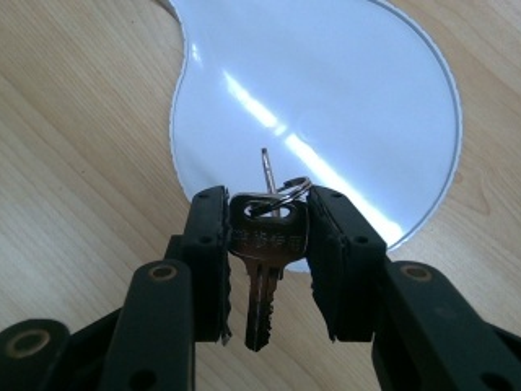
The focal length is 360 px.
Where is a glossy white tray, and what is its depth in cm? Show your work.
Pixel: (315, 80)
Opposite edges: (171, 123), (461, 123)
Span in the image = 461 - 171 = 290 px
Actual span ≈ 17.1 cm
Depth = focal length × actual span / span in the image = 360 × 17.1 / 290 = 21.2 cm
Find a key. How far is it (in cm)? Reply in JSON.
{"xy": [267, 243], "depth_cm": 10.0}
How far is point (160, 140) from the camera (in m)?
0.225
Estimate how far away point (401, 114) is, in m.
0.209
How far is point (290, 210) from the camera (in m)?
0.102
